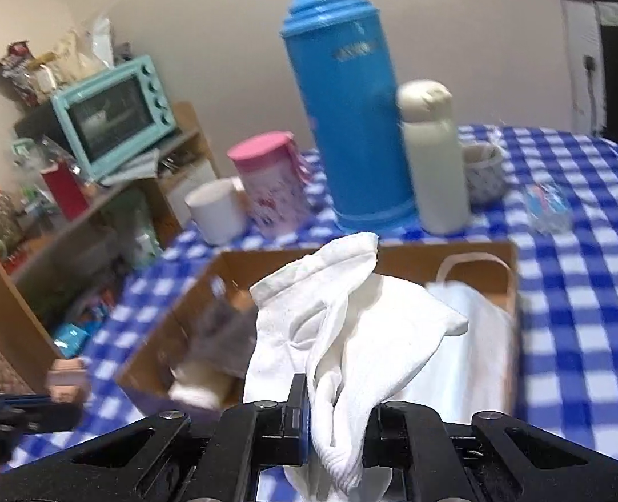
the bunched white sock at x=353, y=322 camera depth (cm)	14.4
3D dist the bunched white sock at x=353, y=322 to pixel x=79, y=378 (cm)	20.5
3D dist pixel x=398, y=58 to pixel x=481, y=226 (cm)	81.1
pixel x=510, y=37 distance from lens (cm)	98.1
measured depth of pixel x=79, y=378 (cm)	24.5
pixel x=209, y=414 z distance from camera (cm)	30.4
